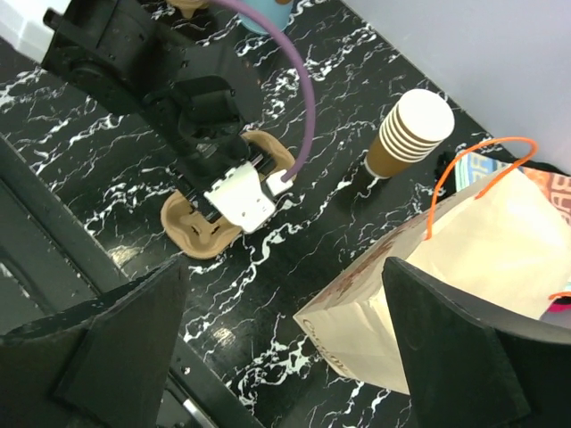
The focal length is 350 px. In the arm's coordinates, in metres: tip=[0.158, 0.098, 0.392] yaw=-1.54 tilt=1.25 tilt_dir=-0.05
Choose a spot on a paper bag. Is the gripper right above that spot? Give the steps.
Paper bag: at (498, 245)
Spot straight below the gripper: (231, 326)
Gap right in the picture ≈ 0.289 m
Gap up in the picture ≈ 0.076 m
Picture right, in the arm's axes = (cos(yaw), sin(yaw)) = (cos(-1.54), sin(-1.54)) = (0.031, -1.000)
Picture up, in the arm's axes = (-sin(yaw), cos(yaw)) = (1.000, 0.031)
Move = gap right * picture right + gap up * picture up = 0.289 * (0.031, -1.000) + 0.076 * (1.000, 0.031) = (0.085, -0.287) m
New position = tip + move = (0.158, 0.098) + (0.085, -0.287) = (0.243, -0.189) m
Length of the move = sqrt(0.085^2 + (-0.287)^2) = 0.299 m
Lined up (within 0.02 m)? 0.299 >= 0.02, so no
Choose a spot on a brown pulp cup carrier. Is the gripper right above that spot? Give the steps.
Brown pulp cup carrier: at (201, 238)
Spot straight below the gripper: (231, 326)
Gap right in the picture ≈ -0.051 m
Gap up in the picture ≈ 0.124 m
Picture right, in the arm's axes = (cos(yaw), sin(yaw)) = (cos(-1.54), sin(-1.54)) = (0.031, -1.000)
Picture up, in the arm's axes = (-sin(yaw), cos(yaw)) = (1.000, 0.031)
Move = gap right * picture right + gap up * picture up = -0.051 * (0.031, -1.000) + 0.124 * (1.000, 0.031) = (0.122, 0.055) m
New position = tip + move = (0.158, 0.098) + (0.122, 0.055) = (0.280, 0.153) m
Length of the move = sqrt(0.122^2 + 0.055^2) = 0.134 m
Lined up (within 0.02 m)? 0.134 >= 0.02, so no
